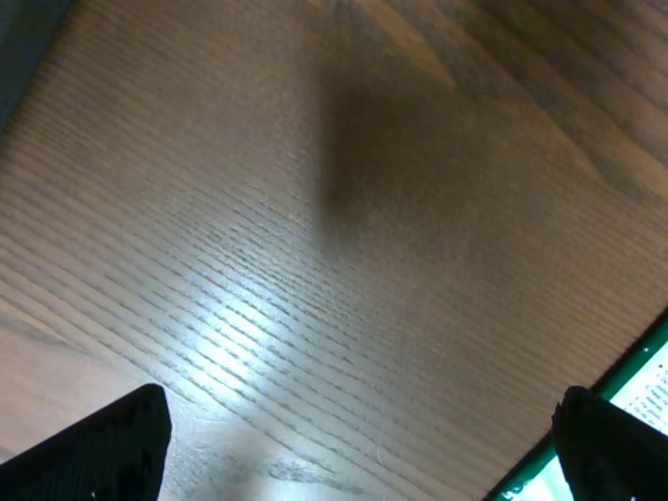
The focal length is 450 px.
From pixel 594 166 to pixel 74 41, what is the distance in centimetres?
22.8

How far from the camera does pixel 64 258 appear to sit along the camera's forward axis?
0.207 m

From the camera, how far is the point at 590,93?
0.616 ft

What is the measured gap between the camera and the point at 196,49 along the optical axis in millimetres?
191

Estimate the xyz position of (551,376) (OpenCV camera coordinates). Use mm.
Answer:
(103, 60, 208)

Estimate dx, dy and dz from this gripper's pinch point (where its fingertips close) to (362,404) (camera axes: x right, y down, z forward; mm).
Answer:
(9, 39, 118)

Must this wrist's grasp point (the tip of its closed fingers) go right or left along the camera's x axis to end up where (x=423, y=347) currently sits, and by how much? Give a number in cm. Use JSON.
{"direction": "right", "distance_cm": 3.7}

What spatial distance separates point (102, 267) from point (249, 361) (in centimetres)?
7.8

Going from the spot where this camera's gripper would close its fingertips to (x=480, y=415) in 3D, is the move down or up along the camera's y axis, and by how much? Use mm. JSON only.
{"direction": "down", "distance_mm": 45}

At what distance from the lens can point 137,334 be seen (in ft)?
0.694

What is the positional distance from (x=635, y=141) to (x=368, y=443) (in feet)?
0.604

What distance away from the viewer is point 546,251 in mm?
199

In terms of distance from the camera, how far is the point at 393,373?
210 millimetres

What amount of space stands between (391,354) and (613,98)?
14.9cm

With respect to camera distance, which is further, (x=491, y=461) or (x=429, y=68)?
(x=491, y=461)

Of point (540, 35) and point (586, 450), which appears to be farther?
point (540, 35)

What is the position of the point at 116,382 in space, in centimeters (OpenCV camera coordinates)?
(-10.1, 6.1, 21.6)

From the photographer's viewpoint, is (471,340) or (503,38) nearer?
(503,38)

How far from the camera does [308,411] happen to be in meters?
0.214

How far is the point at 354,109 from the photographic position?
0.193 meters

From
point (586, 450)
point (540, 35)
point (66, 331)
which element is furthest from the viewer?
point (66, 331)

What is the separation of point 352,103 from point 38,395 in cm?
19.8

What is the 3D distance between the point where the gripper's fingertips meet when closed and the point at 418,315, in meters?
0.116

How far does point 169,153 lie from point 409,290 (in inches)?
4.77

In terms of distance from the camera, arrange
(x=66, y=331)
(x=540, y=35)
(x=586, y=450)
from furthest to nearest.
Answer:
1. (x=66, y=331)
2. (x=540, y=35)
3. (x=586, y=450)

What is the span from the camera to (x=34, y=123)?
19.8 cm

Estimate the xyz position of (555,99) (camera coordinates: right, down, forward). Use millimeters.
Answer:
(96, -65, 189)
